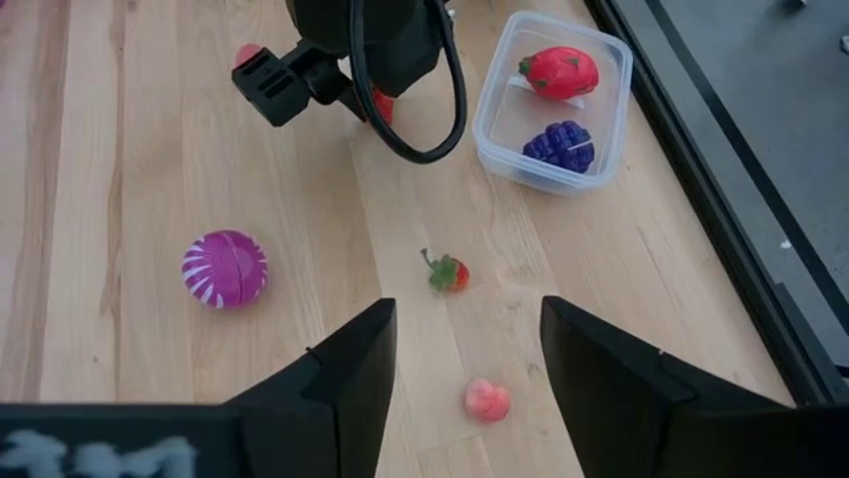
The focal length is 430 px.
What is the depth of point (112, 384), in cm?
28.7
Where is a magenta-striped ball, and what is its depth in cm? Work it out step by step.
Location: (226, 264)
Edge pixels: (224, 231), (224, 307)
Apparent size = 307 - 231 = 76 px
Physical size: about 5.2 cm
Depth = focal length * physical size / apparent size = 430 * 5.2 / 76 = 29.4 cm
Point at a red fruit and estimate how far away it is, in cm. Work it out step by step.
Location: (561, 72)
Edge pixels: (529, 82), (595, 63)
Apparent size = sqrt((595 - 529)^2 + (82 - 63)^2) = 69 px
Physical size: about 6.2 cm
Depth = focal length * physical size / apparent size = 430 * 6.2 / 69 = 38.6 cm
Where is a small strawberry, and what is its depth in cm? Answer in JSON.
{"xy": [449, 271], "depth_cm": 33.2}
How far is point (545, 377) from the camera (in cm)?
32.2
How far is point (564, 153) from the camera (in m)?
0.354
